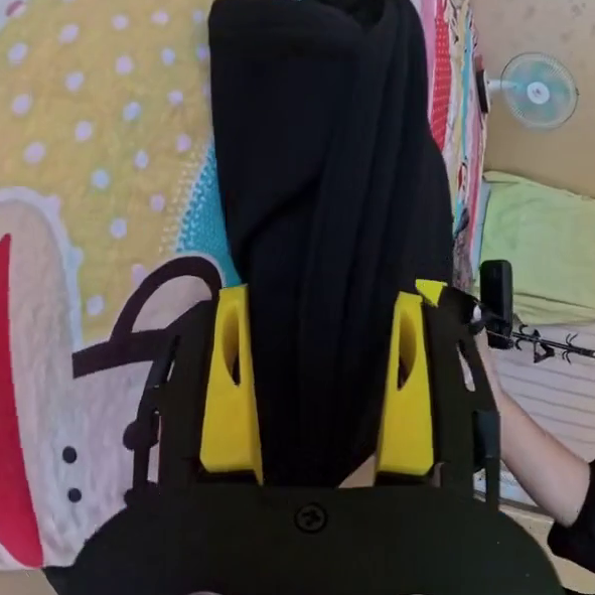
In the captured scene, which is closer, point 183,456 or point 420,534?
point 420,534

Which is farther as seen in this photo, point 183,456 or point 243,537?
point 183,456

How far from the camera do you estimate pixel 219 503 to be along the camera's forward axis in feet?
0.159

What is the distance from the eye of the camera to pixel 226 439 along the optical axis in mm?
67

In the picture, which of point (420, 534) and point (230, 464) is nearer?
point (420, 534)

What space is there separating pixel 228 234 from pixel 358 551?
113 mm

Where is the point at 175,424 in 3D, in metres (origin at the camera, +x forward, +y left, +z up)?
(0.070, 0.034, -0.035)

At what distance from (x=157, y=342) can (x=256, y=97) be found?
0.345ft

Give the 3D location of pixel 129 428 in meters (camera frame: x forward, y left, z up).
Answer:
(0.088, 0.062, -0.047)

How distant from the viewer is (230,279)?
0.121 meters

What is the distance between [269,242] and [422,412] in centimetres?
8.5

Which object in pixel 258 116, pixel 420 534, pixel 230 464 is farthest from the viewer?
pixel 258 116

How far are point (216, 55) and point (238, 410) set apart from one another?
127 mm

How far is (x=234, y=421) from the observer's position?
7.1cm

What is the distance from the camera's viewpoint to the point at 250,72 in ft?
0.316

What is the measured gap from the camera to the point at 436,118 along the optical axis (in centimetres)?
34.4

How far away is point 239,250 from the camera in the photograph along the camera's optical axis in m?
0.117

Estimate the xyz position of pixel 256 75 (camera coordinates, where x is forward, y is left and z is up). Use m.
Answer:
(0.098, 0.020, 0.094)

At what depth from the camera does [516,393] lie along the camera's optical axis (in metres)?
1.488

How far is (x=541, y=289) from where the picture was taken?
1241 millimetres

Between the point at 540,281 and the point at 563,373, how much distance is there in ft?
2.303

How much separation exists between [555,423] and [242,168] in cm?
230.1

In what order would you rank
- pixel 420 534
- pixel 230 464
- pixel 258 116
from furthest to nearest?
pixel 258 116 > pixel 230 464 > pixel 420 534
